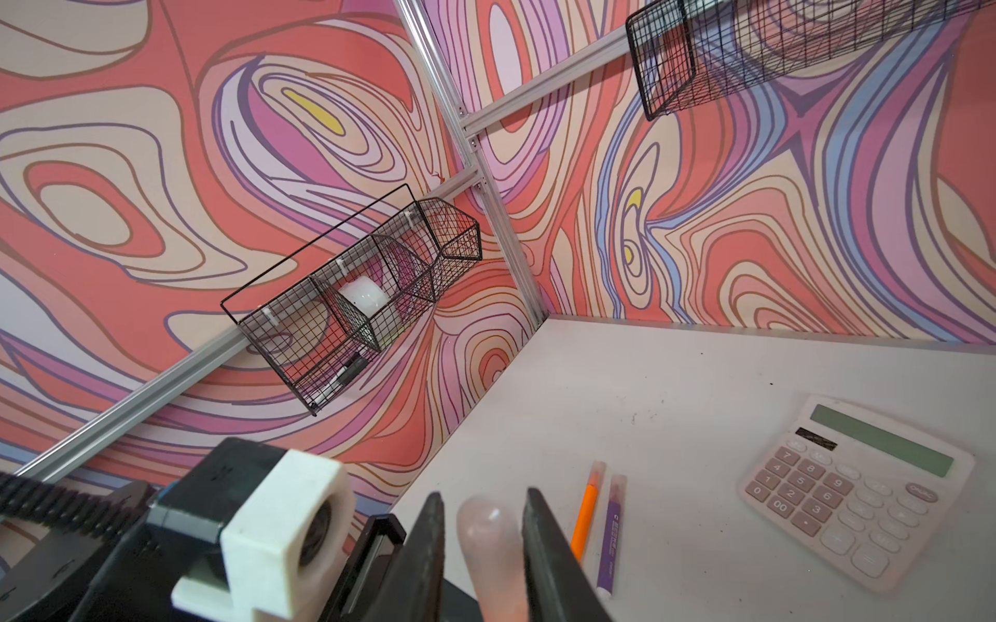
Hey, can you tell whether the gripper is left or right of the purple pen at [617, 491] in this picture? Left
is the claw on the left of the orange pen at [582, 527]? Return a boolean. True
